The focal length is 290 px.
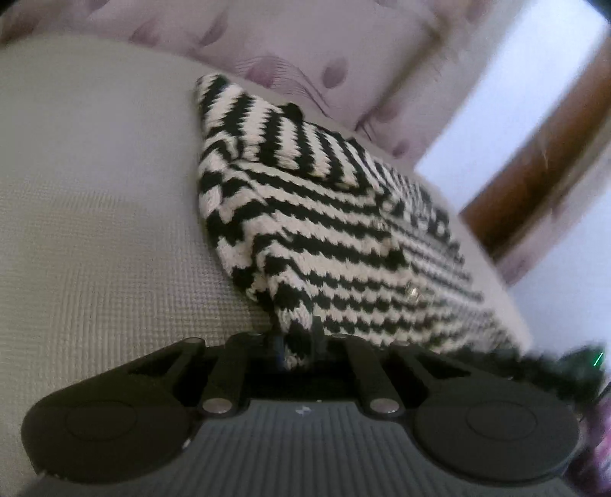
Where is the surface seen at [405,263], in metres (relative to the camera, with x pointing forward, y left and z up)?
(0.281, -0.108, -0.008)

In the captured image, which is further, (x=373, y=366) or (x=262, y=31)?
(x=262, y=31)

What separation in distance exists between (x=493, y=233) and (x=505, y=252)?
113 mm

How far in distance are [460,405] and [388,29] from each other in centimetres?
63.9

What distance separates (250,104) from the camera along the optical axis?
0.286m

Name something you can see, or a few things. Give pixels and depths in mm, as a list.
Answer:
- small black-and-white striped knit garment (328,237): 242 mm
- pale textured mat (99,214): 141 mm

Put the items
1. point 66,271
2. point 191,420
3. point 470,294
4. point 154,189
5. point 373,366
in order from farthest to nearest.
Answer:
point 470,294, point 154,189, point 66,271, point 373,366, point 191,420

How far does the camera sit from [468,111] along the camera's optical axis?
635mm

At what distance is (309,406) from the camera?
0.198ft

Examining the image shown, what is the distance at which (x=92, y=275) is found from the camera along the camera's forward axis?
0.119 meters

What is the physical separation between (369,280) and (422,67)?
530mm

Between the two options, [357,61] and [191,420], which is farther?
[357,61]

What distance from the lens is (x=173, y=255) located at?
15.7 cm

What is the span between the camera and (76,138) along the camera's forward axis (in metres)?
0.160

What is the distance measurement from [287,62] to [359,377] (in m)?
0.565

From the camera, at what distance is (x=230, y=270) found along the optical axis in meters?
0.165

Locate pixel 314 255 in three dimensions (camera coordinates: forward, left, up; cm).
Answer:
(21.5, -1.1, 0.0)

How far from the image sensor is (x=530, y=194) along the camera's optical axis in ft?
3.334
